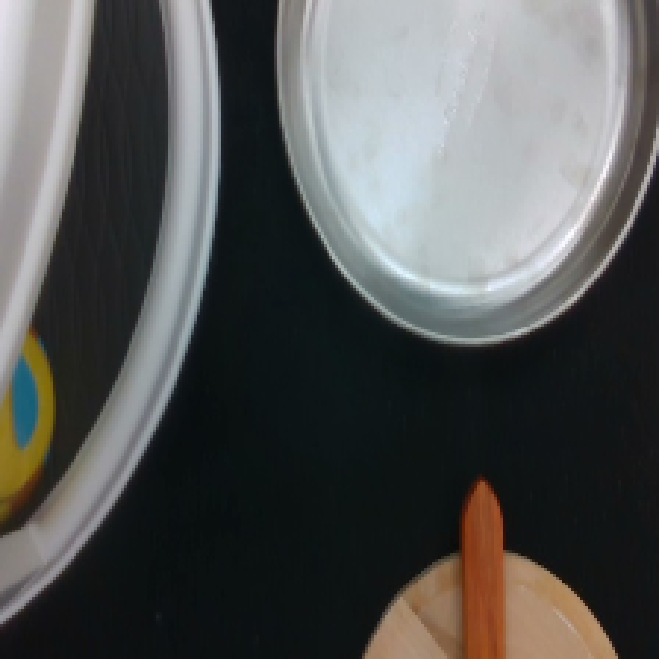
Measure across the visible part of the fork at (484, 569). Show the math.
Physical span ≈ 1.6 cm
Edges: (463, 569), (501, 569)
Span in pixels = 501 − 463 = 38 px
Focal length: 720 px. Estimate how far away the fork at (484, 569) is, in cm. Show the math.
Distance from the camera = focal length × physical span / span in pixels = 720 × 1.6 / 38 = 30.3 cm
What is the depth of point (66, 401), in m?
0.309
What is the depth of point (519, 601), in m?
0.314
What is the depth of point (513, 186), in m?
0.319
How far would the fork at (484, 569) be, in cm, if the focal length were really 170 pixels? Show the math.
Distance from the camera = focal length × physical span / span in pixels = 170 × 1.6 / 38 = 7.2 cm
